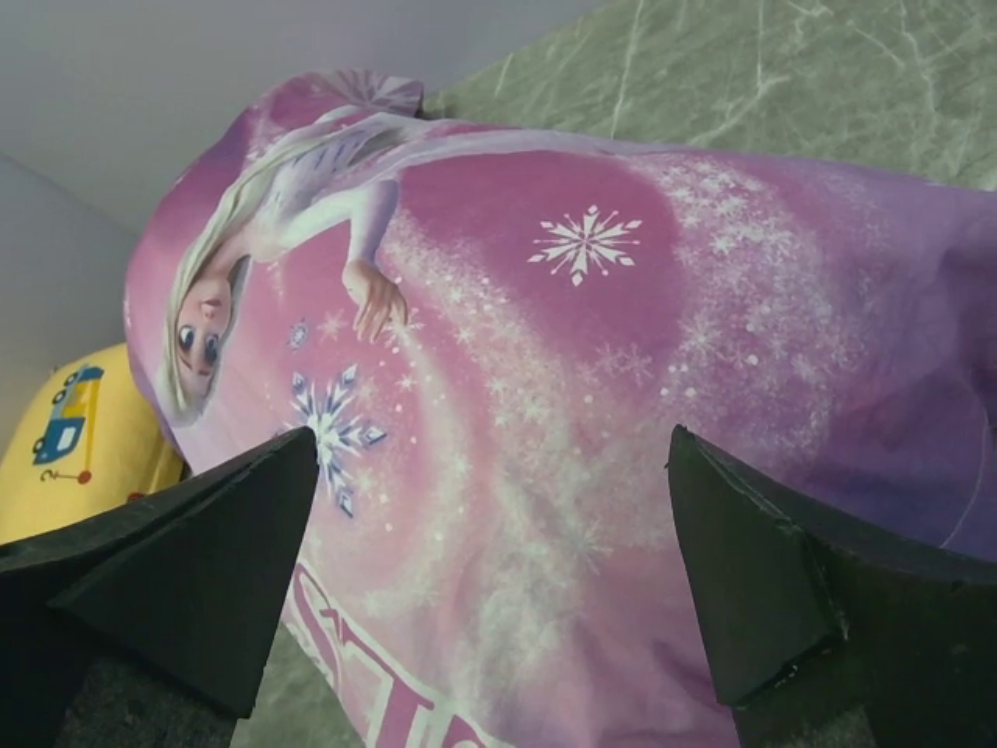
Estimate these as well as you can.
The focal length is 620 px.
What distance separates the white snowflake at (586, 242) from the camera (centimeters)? 23.6
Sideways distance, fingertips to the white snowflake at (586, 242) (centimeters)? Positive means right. 3.3
